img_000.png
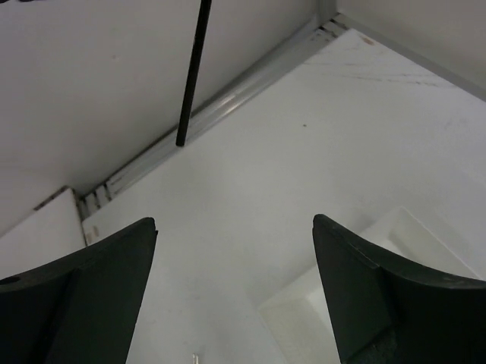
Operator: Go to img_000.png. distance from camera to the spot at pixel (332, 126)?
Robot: 52.0cm
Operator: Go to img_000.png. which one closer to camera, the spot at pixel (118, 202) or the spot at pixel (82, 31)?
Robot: the spot at pixel (82, 31)
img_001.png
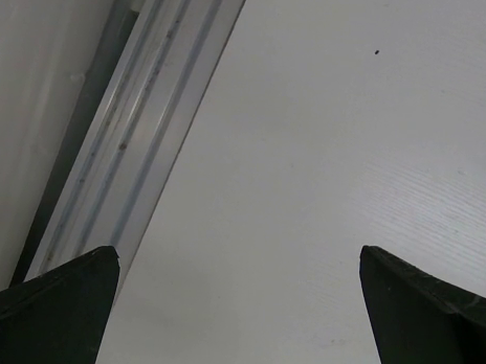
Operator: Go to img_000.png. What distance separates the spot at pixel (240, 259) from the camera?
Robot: 46.6cm
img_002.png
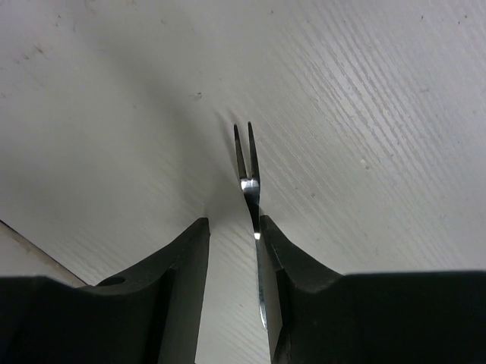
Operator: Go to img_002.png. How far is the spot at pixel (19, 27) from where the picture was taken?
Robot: 11.8cm
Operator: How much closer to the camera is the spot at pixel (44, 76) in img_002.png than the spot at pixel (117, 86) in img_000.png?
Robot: 47.3cm
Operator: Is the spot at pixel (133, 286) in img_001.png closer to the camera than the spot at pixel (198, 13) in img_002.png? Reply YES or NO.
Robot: NO
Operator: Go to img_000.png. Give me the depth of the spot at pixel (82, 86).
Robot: 56.3cm
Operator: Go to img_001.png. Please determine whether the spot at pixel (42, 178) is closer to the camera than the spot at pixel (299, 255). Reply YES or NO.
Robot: NO
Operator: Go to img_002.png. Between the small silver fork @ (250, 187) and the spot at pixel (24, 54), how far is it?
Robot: 11.0cm
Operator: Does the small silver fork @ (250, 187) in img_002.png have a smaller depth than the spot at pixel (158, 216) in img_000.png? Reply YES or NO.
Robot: YES
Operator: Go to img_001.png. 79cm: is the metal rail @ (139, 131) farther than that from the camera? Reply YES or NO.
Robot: NO
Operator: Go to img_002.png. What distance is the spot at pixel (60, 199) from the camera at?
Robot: 14.6cm
